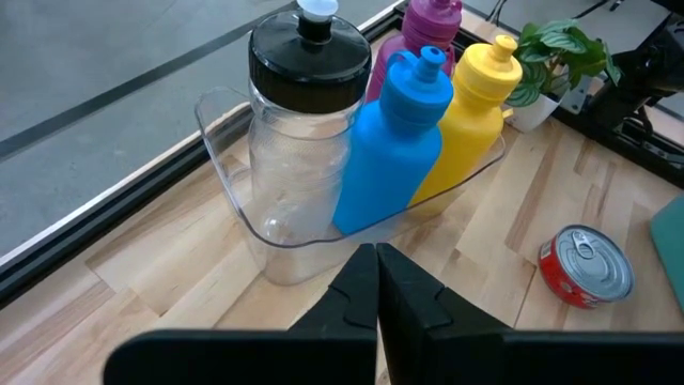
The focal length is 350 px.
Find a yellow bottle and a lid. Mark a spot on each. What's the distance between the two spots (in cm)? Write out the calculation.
Yellow bottle: pixel (487, 74), depth ≈ 25.1 cm
Lid: pixel (310, 49), depth ≈ 17.5 cm
Difference in the image plane ≈ 12.3 cm
Depth difference = 25.1 − 17.5 = 7.6 cm
Straight-line distance = √(difference in the image plane² + depth difference²) = √(12.3² + 7.6²) = 14.5 cm
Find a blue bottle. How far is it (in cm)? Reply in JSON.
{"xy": [395, 132], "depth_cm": 24.6}
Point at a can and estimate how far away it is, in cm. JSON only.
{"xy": [585, 266], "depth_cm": 35.6}
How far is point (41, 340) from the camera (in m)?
0.261
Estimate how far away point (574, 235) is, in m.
0.372
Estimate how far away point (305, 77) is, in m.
0.169
